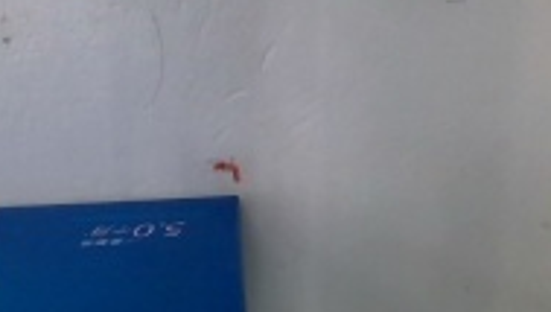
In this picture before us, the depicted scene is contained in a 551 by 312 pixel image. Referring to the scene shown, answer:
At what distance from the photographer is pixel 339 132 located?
0.24 meters

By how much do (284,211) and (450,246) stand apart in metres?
0.07

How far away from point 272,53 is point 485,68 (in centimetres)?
7.8

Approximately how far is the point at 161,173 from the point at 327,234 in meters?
0.07

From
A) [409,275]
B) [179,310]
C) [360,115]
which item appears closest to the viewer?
[179,310]

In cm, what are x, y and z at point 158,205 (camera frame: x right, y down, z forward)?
(-4.3, 1.8, 23.0)

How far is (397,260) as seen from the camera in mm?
254

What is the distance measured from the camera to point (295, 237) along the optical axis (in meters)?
0.25

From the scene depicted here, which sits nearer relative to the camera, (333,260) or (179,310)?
(179,310)

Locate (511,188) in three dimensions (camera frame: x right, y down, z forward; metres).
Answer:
(0.089, 0.012, 0.249)

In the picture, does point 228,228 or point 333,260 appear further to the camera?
point 333,260

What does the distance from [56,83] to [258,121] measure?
74 millimetres

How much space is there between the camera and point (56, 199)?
23.4 cm

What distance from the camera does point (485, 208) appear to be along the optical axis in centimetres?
25.1

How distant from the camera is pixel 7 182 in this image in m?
0.23

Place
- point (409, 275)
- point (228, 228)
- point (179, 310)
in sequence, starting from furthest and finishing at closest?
point (409, 275) → point (228, 228) → point (179, 310)

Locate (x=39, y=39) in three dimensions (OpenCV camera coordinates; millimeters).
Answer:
(-84, -41, 216)

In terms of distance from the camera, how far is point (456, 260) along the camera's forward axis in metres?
0.26

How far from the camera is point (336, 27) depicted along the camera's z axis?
0.22 metres

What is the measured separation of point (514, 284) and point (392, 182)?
0.222 ft

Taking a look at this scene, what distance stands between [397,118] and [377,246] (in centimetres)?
5.2

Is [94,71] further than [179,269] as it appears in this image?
Yes

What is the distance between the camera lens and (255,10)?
220 mm
